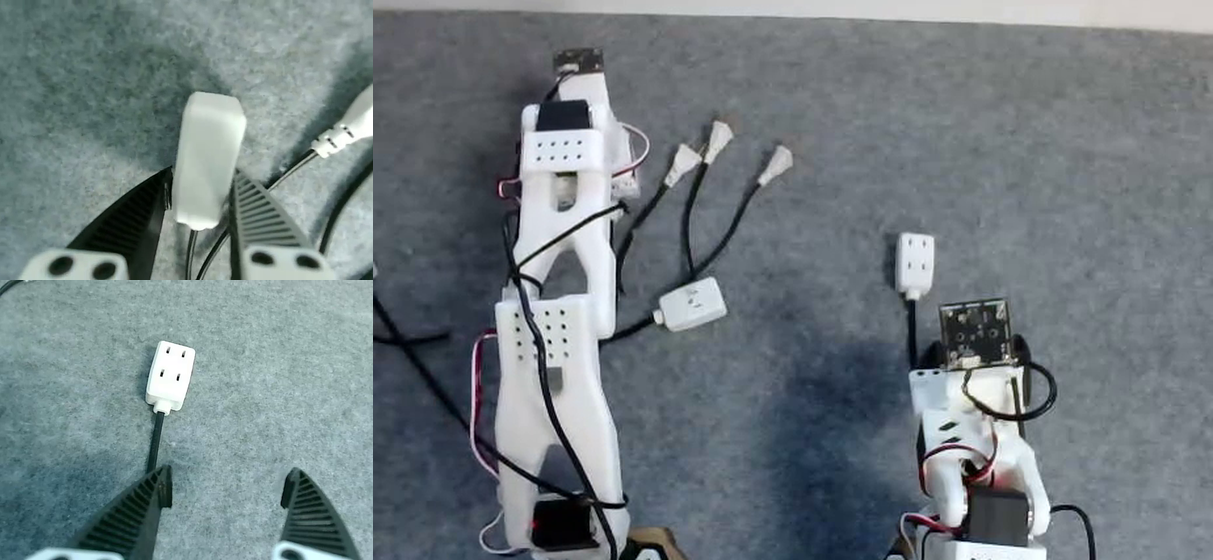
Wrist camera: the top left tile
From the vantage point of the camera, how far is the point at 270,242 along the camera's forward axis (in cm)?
8.2

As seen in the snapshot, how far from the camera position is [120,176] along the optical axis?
143mm

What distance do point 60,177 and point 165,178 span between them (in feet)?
0.212

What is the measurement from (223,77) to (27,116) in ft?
0.337

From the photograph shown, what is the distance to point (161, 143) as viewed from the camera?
0.137 m

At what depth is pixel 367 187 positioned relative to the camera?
0.429ft

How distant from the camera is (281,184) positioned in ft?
0.450

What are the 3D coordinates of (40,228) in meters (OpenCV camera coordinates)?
(-0.086, 0.052, 0.155)

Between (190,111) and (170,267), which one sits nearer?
(190,111)

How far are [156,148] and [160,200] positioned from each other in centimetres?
3.3

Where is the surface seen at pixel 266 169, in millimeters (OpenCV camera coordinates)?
(41, 15, 135)

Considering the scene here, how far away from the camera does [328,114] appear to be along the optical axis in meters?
0.126

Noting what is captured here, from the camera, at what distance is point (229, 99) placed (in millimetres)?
112

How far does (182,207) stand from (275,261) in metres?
0.051

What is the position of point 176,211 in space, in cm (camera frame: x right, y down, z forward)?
(-0.5, 3.2, 12.0)

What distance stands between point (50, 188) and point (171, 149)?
7.3cm

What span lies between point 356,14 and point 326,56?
0.020 m

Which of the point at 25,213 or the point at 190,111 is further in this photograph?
the point at 25,213

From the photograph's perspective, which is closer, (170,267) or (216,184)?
(216,184)

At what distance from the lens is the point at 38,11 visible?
0.122 m

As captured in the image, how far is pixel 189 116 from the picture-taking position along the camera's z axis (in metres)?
0.105
